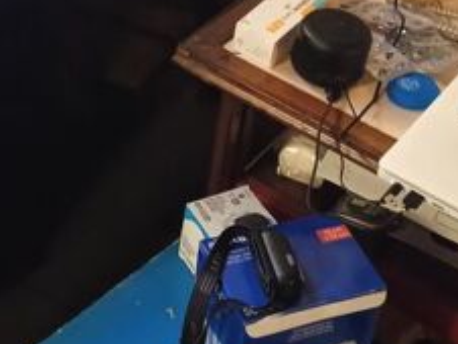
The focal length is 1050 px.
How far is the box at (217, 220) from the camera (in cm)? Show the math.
Edges: (177, 253), (258, 197)
True size ~ 10.4 cm
Size in the image = sqrt((258 - 177)**2 + (253 - 197)**2) = 98 px
Depth = focal length * true size / size in the image = 1050 * 10.4 / 98 = 111.4 cm
